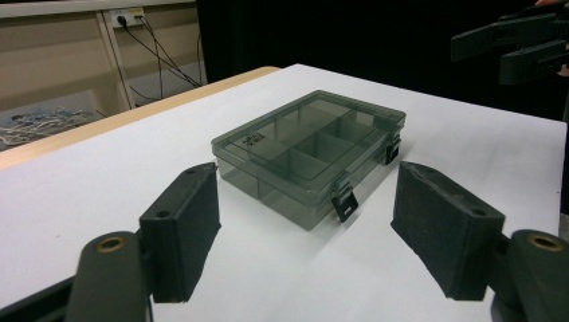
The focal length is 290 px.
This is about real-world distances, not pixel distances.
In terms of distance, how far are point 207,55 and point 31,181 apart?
143.4cm

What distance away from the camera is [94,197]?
29.6cm

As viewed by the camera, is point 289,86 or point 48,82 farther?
point 48,82

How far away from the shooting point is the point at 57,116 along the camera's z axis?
1.93 metres

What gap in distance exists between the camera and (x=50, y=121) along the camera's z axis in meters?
1.87

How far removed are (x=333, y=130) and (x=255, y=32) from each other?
3.734 feet

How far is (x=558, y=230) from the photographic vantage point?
0.914 ft

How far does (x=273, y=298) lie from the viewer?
0.684ft

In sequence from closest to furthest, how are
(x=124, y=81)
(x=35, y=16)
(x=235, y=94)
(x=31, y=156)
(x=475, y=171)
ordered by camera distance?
(x=475, y=171) → (x=31, y=156) → (x=235, y=94) → (x=35, y=16) → (x=124, y=81)

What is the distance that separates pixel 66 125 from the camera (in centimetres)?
182.5

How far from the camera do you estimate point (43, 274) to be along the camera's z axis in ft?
0.72

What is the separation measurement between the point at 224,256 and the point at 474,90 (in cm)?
89.8

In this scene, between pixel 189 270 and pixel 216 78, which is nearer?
pixel 189 270

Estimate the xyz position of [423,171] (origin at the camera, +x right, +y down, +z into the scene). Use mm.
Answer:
(43, 3, 89)

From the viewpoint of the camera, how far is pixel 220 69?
1.58 m

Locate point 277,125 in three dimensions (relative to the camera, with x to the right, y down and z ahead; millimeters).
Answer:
(-7, -44, 363)

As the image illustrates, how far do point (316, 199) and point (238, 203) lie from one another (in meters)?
0.09
